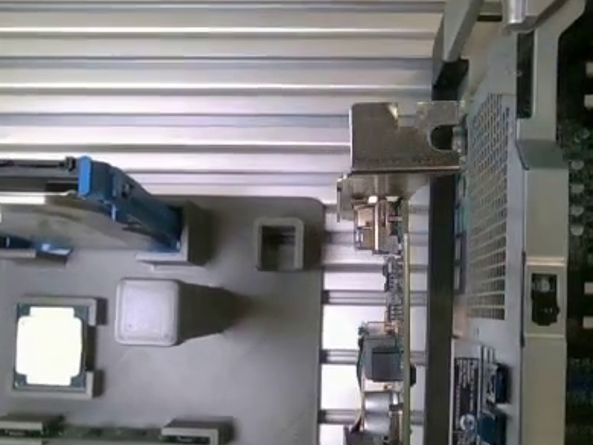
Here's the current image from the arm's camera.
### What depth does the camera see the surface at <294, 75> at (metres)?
0.413

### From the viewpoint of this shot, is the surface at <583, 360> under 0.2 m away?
No.

